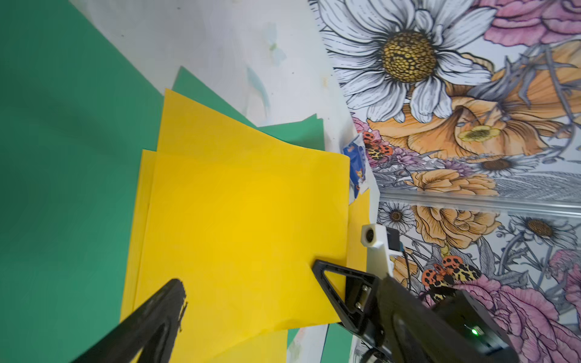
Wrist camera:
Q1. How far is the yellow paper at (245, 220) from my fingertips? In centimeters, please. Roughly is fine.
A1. 12 centimeters.

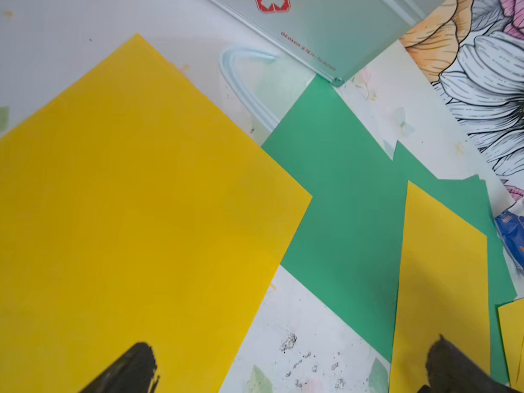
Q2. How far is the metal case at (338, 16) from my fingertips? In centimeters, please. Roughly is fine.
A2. 28 centimeters.

